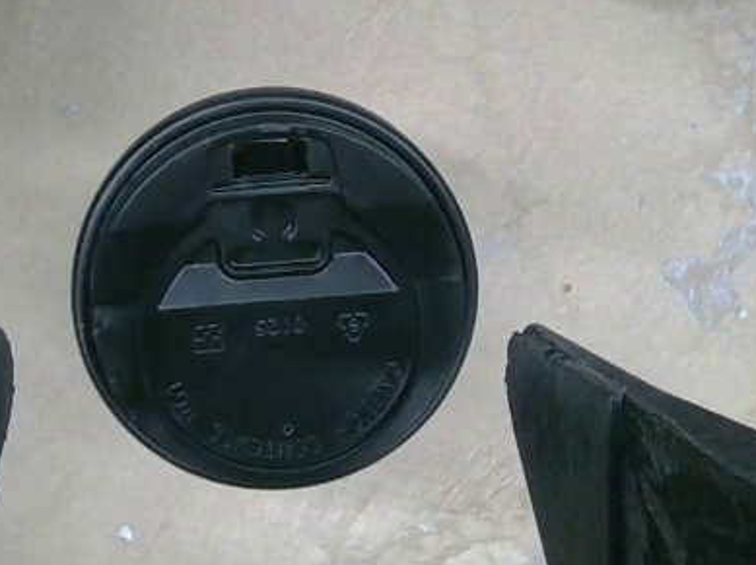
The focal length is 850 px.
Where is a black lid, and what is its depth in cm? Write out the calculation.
Pixel: (273, 253)
Endpoints: (74, 288), (475, 288)
Size in pixels = 475 − 74 = 401 px
Actual size ≈ 8.5 cm
Depth = focal length × actual size / size in pixels = 850 × 8.5 / 401 = 18.0 cm
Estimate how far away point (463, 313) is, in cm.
18.1
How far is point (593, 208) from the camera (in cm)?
29.7
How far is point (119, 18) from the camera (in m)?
0.279
